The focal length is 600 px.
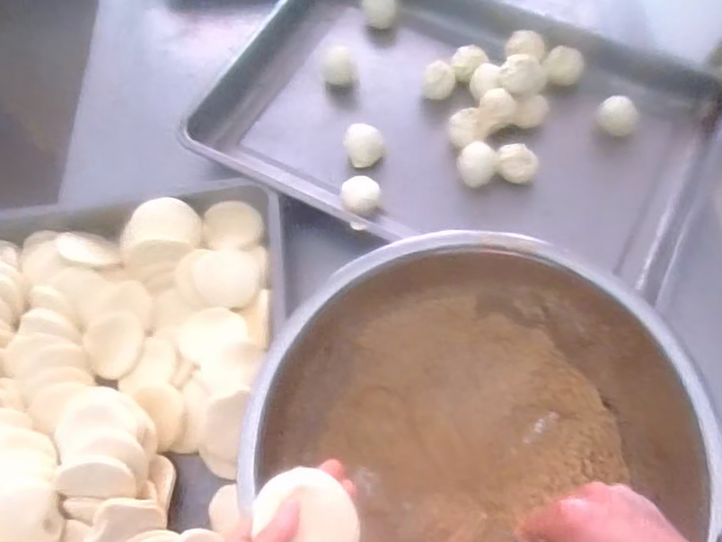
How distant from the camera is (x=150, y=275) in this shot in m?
0.677

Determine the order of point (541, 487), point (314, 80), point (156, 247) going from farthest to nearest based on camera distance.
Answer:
point (314, 80), point (156, 247), point (541, 487)

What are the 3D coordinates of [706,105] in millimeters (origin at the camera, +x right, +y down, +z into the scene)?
(433, -207, 725)

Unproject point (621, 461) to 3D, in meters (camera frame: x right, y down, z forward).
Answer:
(0.247, 0.180, 0.552)

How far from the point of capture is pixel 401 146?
77.6cm

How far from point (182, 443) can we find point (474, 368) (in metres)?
0.312

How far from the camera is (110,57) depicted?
881mm

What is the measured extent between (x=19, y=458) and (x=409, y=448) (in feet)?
1.281

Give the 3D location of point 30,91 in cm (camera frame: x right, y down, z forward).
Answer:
(-84.9, -46.3, 157.3)

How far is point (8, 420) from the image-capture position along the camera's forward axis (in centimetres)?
62.1

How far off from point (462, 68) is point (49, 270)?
555mm

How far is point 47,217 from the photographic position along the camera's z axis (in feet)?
2.446

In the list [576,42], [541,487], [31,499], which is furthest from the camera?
[576,42]

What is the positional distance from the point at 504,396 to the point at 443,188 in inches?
10.93

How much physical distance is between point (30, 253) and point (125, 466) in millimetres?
306

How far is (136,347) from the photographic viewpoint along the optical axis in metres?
0.655

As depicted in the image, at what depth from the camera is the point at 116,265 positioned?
2.297ft

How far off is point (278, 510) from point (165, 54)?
0.707 m

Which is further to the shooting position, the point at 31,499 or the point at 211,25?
the point at 211,25

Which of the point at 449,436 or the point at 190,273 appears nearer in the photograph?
the point at 449,436

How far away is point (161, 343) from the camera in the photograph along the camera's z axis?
2.150 feet

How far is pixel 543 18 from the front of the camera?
0.759 metres

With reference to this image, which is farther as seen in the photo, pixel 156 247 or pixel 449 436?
pixel 156 247
